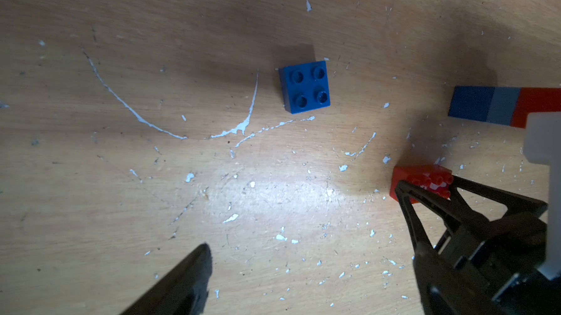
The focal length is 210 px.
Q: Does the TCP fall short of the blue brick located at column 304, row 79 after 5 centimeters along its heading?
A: yes
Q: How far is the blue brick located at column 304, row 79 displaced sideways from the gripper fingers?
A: left 0.2 centimeters
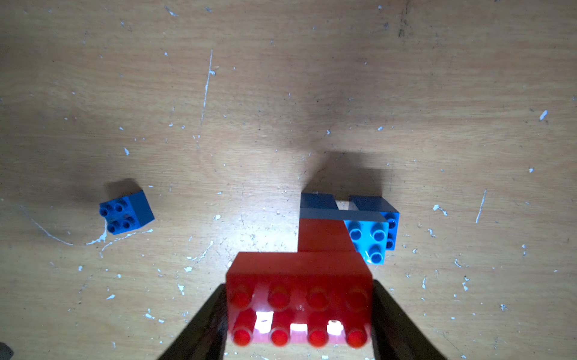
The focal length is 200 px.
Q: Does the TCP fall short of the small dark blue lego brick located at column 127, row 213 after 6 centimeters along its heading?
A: yes
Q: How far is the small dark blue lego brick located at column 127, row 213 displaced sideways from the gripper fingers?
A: left 15.8 centimeters
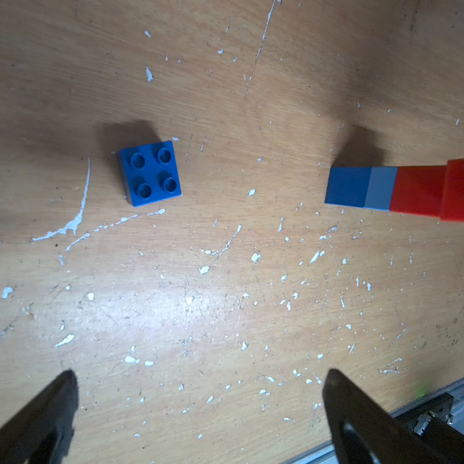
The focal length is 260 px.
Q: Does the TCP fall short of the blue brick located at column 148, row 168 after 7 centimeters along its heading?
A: yes
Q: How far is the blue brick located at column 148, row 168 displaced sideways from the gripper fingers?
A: left 2.7 centimeters
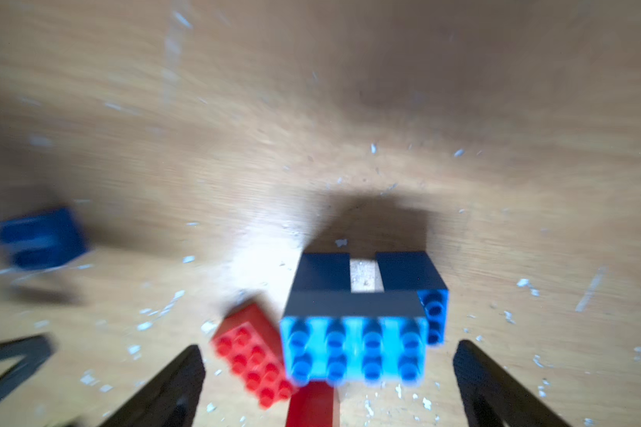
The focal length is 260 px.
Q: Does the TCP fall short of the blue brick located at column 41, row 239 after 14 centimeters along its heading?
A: no
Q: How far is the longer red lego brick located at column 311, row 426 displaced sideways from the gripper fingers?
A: left 0.8 centimeters
